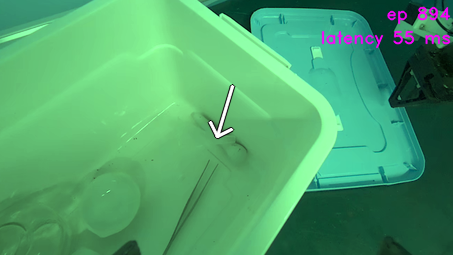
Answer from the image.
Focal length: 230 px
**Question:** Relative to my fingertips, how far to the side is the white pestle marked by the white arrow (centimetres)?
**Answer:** left 5.2 cm

